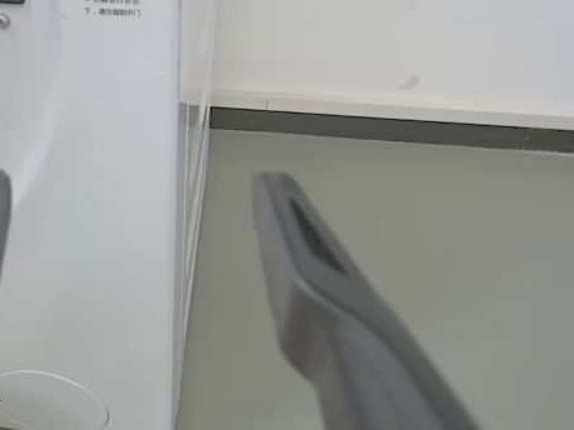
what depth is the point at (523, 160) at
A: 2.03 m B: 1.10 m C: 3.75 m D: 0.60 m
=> B
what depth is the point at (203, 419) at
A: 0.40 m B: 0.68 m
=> B
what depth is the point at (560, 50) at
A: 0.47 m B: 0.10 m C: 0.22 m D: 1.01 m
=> D
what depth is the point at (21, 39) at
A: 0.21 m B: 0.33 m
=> B
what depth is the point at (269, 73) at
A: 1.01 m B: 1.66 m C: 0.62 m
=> A
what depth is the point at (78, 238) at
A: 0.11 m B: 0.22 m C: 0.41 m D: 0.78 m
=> C
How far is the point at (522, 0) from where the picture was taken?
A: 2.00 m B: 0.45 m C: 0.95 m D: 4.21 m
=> C
